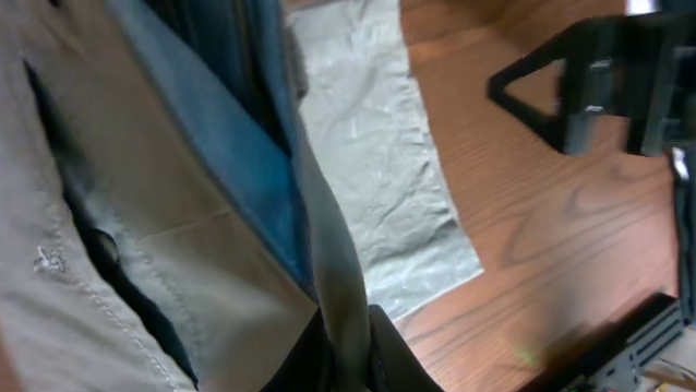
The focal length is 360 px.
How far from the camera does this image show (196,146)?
0.234 meters

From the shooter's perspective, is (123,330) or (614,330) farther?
(614,330)

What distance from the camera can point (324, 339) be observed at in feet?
0.243

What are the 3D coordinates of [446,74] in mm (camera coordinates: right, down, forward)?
(88, -108, 314)

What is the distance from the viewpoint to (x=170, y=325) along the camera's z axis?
25.7cm

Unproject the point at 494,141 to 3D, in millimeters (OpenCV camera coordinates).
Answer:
(142, -53, 341)

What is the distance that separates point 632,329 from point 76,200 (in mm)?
597

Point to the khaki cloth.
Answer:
(346, 311)

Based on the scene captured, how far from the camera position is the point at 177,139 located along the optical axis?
23.1 centimetres

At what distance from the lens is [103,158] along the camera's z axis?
0.231 m

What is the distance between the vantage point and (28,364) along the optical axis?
0.772 ft

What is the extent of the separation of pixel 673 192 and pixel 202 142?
0.556 meters

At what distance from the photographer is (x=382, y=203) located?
309 millimetres

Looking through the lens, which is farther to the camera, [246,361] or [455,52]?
[455,52]

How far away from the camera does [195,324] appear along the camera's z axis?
261mm

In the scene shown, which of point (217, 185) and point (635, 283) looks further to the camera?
point (635, 283)

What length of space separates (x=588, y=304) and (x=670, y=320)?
0.134m

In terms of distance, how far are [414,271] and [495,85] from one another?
0.570ft
